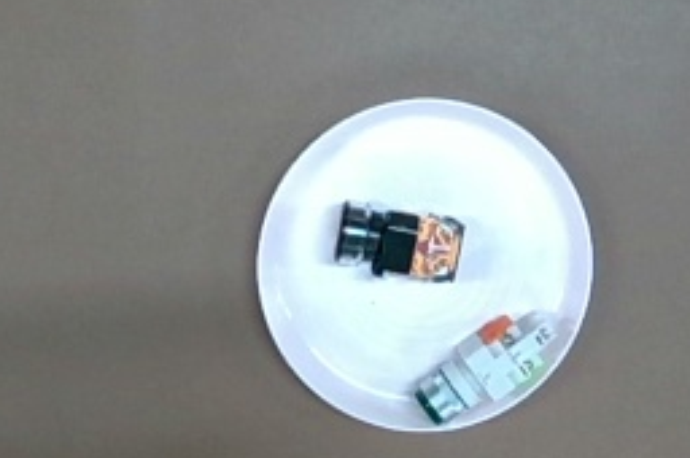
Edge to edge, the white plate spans 18 cm.
